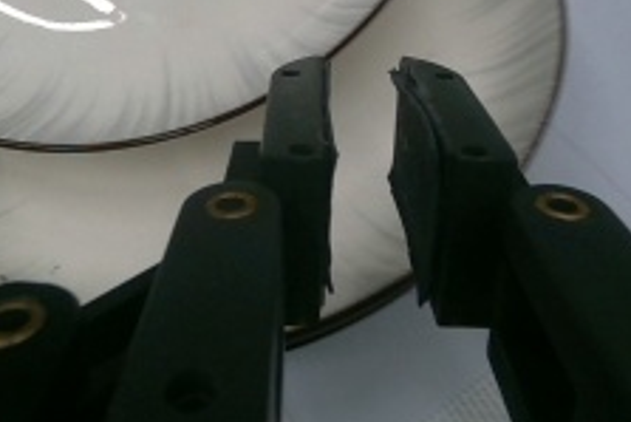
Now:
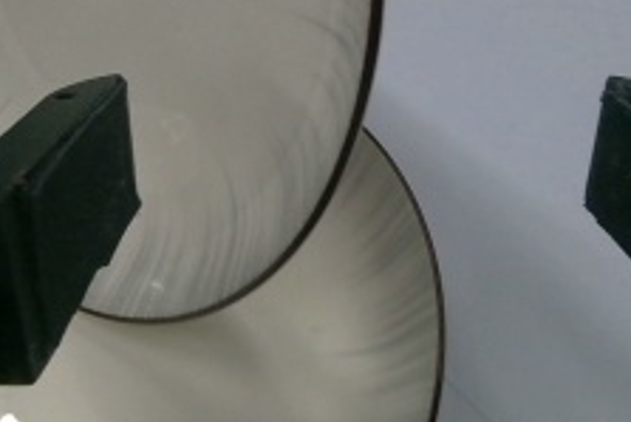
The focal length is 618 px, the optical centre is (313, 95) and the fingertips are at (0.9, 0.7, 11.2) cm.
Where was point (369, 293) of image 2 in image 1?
[481, 26]
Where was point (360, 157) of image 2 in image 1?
out of view
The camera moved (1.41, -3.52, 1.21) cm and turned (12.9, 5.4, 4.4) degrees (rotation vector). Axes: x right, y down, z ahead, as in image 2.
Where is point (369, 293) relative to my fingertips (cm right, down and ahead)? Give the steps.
Match in image 1: (481, 26)
Lens distortion: small
Without the rotation = (481, 26) rotated by (-12.9, -5.4, -4.4) degrees = (419, 155)
Shift in y = 155 - 293 = -138 px
Pixels from centre = 155 - 95 = 60 px
Depth = (focal length * move down - pixels from centre * move ahead) / shift = (618 * (-3.52) - 60 * 1.21) / (-138) = (-2175.36 - 72.6) / (-138) = -2247.96 / (-138) = 16.3 cm
Right of the camera = (x - centre x) * depth / focal length = (369 - 313) * 16.3 / 618 = 1.5 cm
Down from the camera = (y - centre y) * depth / focal length = (293 - 95) * 16.3 / 618 = 5.2 cm
Offset = (right, down, depth) - fingertips = (1.5, 5.2, 16.3) - (0.9, 0.7, 11.2) = (0.6, 4.5, 5.1) cm
If I closed now, would that point be between the fingertips? no
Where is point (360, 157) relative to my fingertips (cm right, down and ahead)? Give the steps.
Match in image 1: out of view, so can't triangulate
Depth by eye ≈ 17.4 cm
Right of the camera = (x - centre x) * depth / focal length = (360 - 313) * 17.4 / 618 = 1.3 cm
Down from the camera = (y - centre y) * depth / focal length = (157 - 95) * 17.4 / 618 = 1.7 cm
Offset = (right, down, depth) - fingertips = (1.3, 1.7, 17.4) - (0.9, 0.7, 11.2) = (0.4, 1.0, 6.2) cm
If I closed now, would that point be between the fingertips? no
